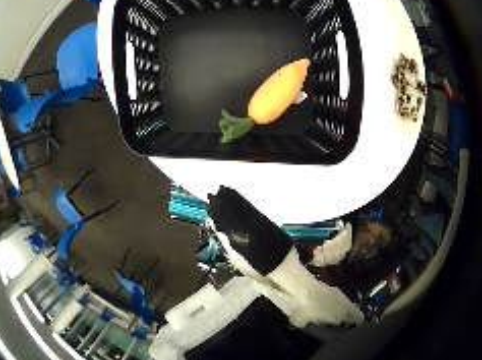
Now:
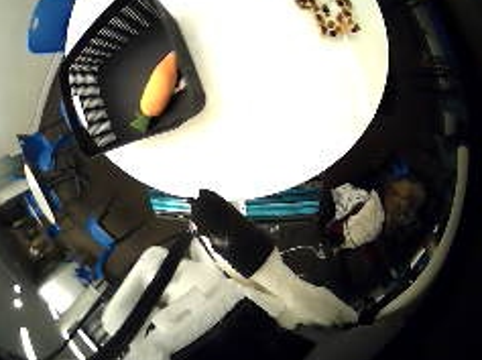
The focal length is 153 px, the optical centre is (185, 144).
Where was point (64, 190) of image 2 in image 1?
[32, 150]
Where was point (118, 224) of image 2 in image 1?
[88, 201]
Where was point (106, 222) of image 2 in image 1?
[75, 197]
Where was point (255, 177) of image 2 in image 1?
[313, 207]
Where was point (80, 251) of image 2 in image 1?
[35, 215]
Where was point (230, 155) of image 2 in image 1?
[305, 184]
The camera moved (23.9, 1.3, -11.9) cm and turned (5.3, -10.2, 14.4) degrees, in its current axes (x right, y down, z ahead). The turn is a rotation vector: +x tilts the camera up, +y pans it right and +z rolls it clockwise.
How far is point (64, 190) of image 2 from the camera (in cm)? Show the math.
Match in image 1: (32, 150)
Lens distortion: too large to triangulate
Depth ≈ 285.2 cm
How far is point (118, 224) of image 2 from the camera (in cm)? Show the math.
Match in image 1: (88, 201)
Lens distortion: too large to triangulate
Depth ≈ 223.2 cm
